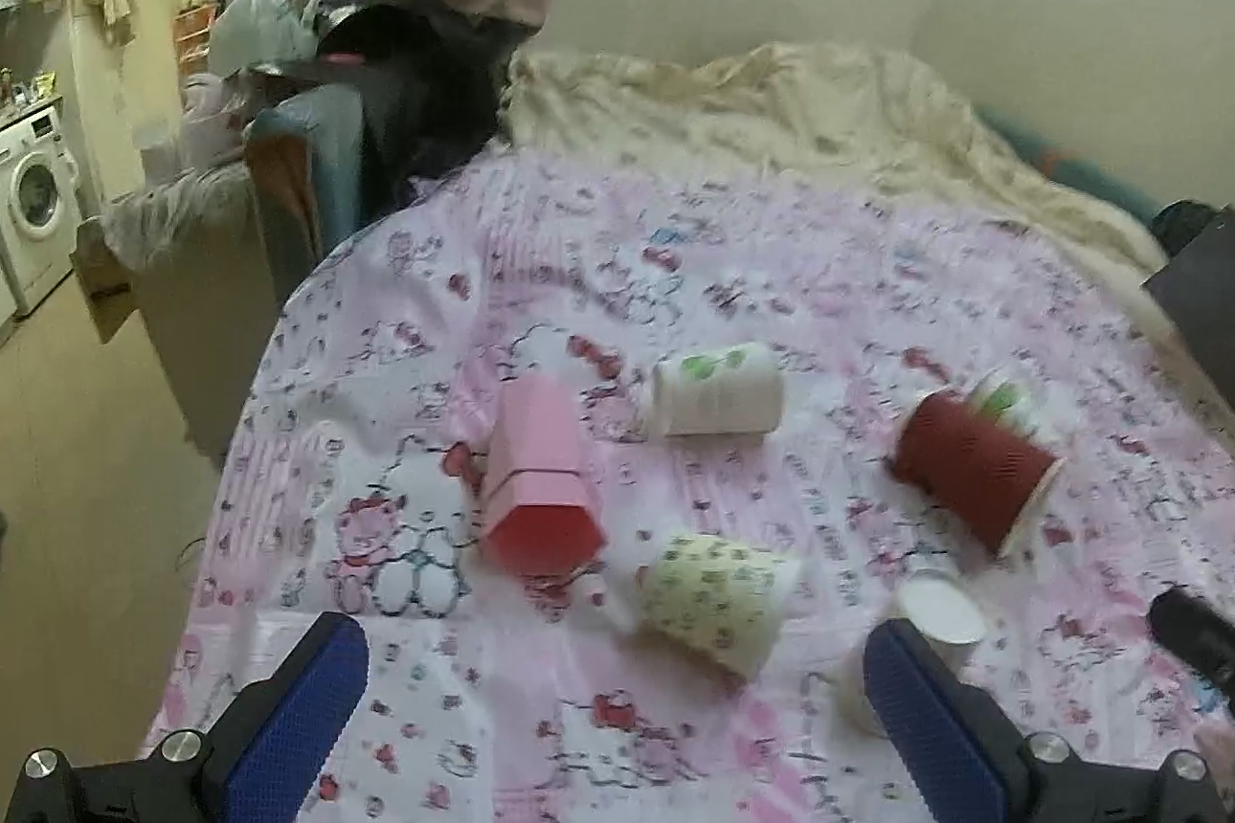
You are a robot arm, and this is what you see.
### Does the pink carton have a width larger than 14 centimetres?
No

### How far are the pink bedsheet at x=543, y=803 and the pink carton at x=538, y=492 from each other? Reply in plain English.
Straight line: 15.5 centimetres.

